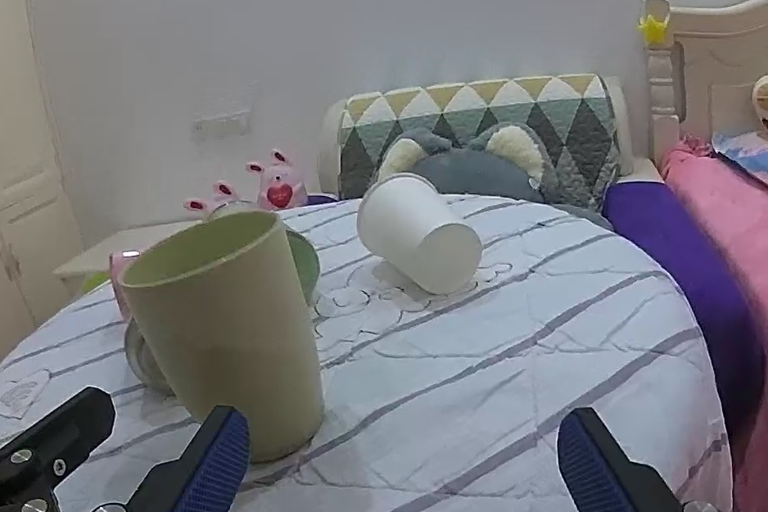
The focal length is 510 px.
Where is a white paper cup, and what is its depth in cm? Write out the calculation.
Pixel: (408, 224)
Endpoints: (391, 263), (449, 205)
Apparent size = √((449 - 391)² + (263 - 205)²) = 82 px
Physical size ≈ 5.7 cm
Depth = focal length · physical size / apparent size = 510 · 5.7 / 82 = 35.5 cm
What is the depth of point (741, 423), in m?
0.530
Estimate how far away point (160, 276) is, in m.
0.222
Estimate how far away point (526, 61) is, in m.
1.151
